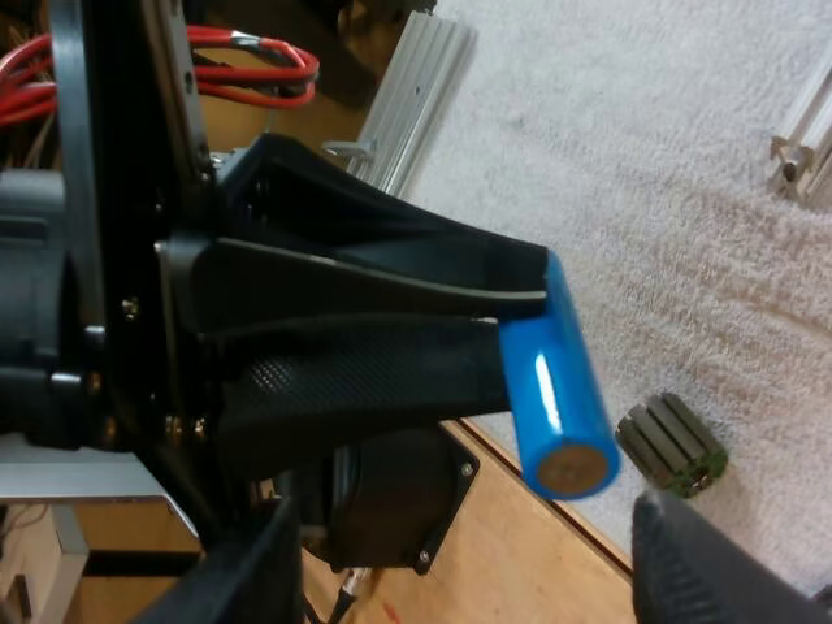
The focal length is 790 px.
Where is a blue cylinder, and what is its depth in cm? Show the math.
Pixel: (562, 425)
Opposite edges: (508, 390), (591, 368)
Span in the image = sqrt((591 - 508)**2 + (390 - 368)**2) = 86 px
Real span ~ 1.7 cm
Distance = focal length * real span / span in the image = 790 * 1.7 / 86 = 15.6 cm
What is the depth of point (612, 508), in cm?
44.6
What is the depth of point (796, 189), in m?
0.400
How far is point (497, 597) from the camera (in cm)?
49.5
